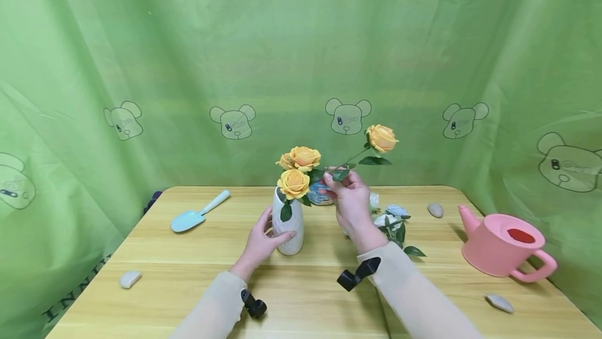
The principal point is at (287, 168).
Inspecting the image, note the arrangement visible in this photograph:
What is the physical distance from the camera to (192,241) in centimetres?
60.7

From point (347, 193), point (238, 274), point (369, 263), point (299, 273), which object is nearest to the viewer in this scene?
point (369, 263)

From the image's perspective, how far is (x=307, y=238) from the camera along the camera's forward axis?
0.61m

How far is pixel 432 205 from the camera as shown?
687 millimetres

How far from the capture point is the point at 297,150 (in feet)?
1.38

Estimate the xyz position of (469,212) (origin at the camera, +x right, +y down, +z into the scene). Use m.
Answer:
(0.439, 0.118, 0.547)

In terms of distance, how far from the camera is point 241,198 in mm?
777

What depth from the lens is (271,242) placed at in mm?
472

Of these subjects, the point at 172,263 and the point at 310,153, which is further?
the point at 172,263

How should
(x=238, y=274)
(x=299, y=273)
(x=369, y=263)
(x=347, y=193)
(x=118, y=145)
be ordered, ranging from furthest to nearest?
1. (x=118, y=145)
2. (x=299, y=273)
3. (x=238, y=274)
4. (x=347, y=193)
5. (x=369, y=263)

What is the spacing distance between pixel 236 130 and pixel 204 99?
0.12 meters

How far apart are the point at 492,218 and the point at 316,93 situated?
508 mm

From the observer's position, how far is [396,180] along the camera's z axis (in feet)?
2.59

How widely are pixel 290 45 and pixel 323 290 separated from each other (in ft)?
2.02

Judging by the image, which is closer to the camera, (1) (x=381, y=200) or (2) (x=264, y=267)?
(2) (x=264, y=267)

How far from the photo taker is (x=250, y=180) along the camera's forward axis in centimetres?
80.9

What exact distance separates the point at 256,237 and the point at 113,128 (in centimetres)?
48.4

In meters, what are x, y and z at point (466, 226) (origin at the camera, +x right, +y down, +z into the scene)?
(0.433, 0.156, 0.549)

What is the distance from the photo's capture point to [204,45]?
0.51 meters

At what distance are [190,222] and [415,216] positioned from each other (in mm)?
649

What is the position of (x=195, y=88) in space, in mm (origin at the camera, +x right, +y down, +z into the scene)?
(-234, -225, 579)

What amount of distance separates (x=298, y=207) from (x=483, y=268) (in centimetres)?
44.9
